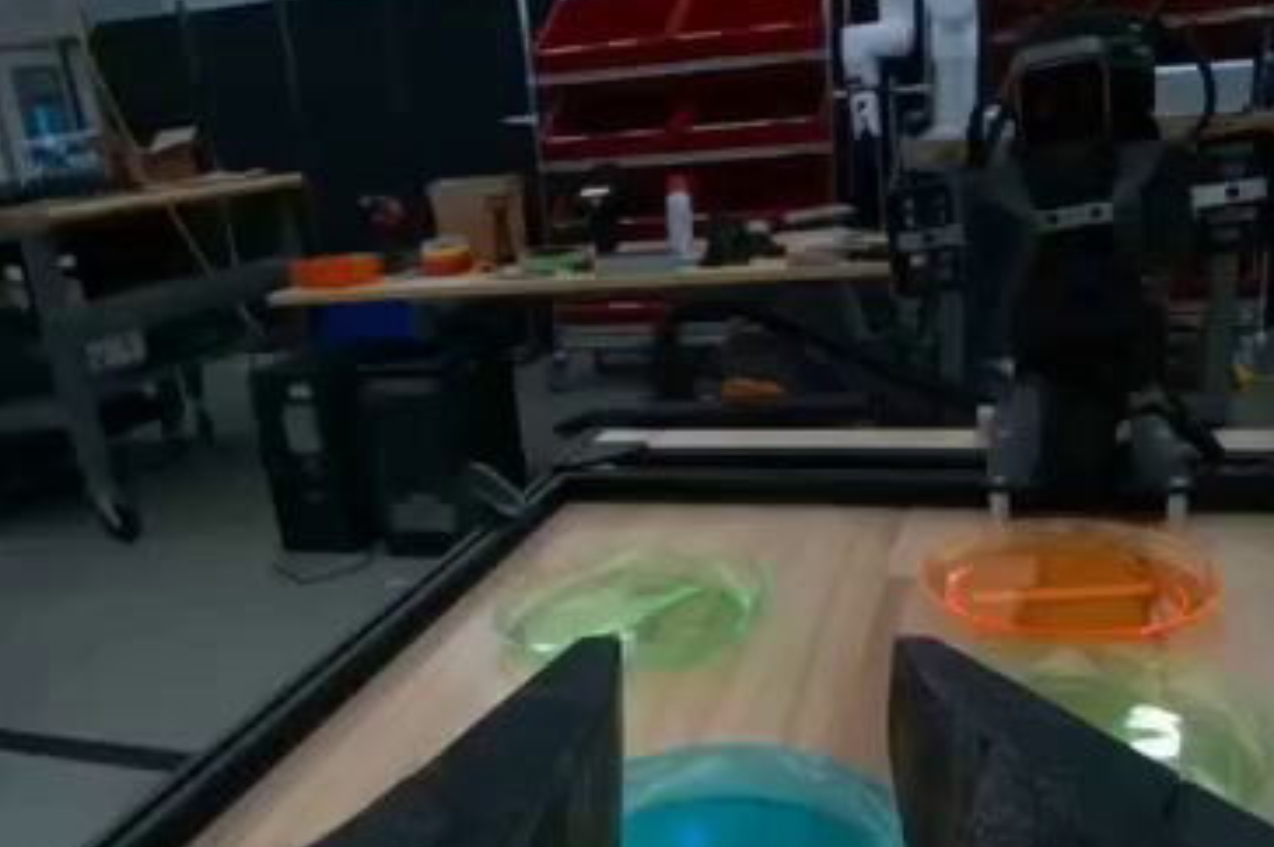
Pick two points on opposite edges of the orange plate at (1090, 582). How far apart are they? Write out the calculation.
Real size ~ 15.7 cm
Edge pixels: (922, 582), (1216, 582)
Size in pixels = 1216 - 922 = 294 px
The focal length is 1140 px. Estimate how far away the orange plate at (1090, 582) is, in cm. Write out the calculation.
Distance from the camera = focal length * real size / size in pixels = 1140 * 15.7 / 294 = 60.9 cm
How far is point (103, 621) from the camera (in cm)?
306.9
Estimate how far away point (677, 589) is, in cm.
67.1
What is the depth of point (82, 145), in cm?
458.7
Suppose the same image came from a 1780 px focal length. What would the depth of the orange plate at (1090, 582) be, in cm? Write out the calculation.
Distance from the camera = focal length * real size / size in pixels = 1780 * 15.7 / 294 = 95.1 cm
